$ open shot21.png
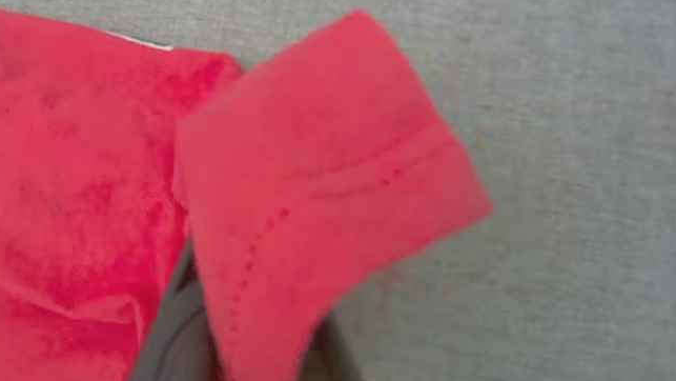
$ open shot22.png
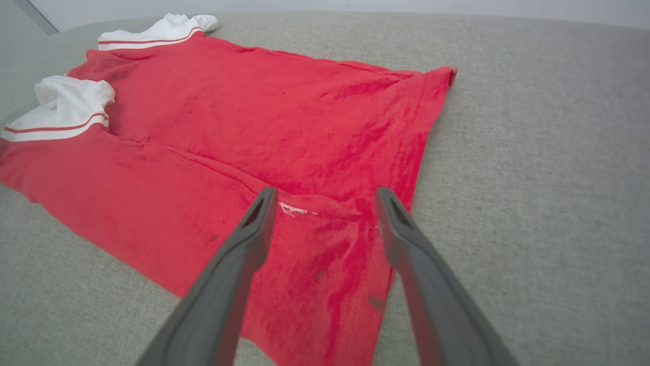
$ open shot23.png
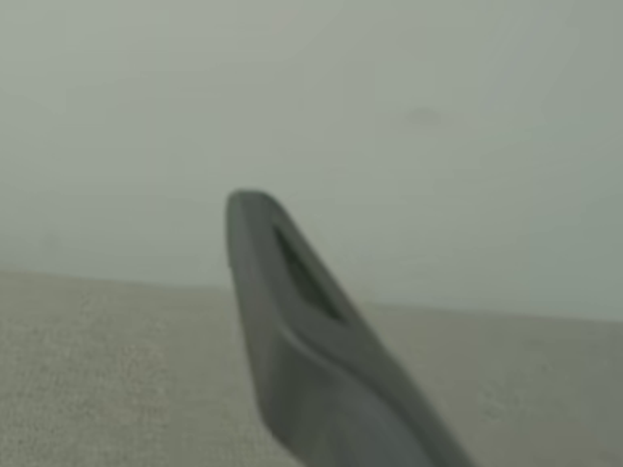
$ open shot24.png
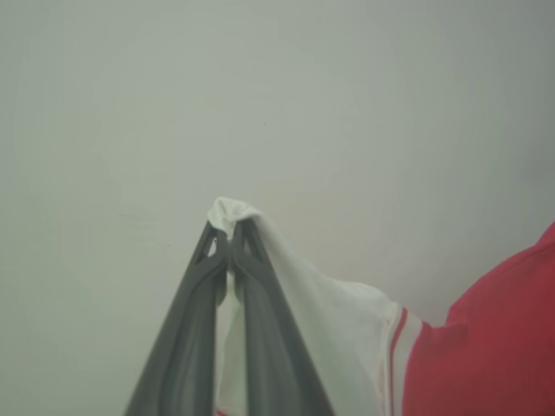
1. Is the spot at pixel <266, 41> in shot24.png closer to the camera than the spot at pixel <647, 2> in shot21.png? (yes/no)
no
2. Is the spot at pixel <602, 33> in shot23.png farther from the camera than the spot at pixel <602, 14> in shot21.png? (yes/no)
yes
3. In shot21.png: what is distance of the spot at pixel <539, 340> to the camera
15 cm
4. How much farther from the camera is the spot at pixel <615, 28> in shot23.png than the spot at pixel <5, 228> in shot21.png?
44 cm
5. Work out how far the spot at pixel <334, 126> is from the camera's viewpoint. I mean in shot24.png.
35 cm
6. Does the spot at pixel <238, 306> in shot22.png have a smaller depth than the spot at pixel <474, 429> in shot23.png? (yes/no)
yes
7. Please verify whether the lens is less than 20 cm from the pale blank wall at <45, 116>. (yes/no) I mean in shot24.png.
no
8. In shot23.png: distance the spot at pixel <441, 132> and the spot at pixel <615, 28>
13 cm
